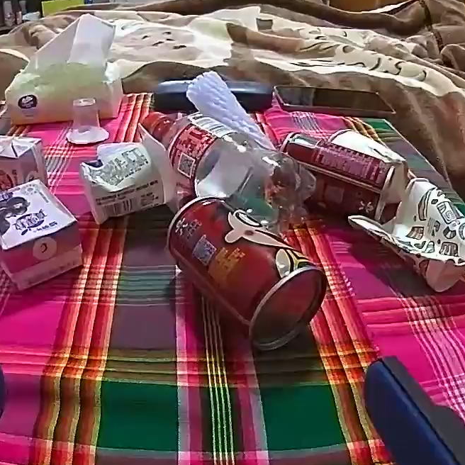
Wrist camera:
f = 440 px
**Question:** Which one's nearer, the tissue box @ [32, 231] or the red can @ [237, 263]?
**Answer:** red can

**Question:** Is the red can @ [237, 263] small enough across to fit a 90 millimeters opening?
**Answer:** yes

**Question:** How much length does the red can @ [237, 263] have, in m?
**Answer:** 0.095

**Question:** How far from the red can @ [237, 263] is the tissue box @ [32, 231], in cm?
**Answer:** 12.5

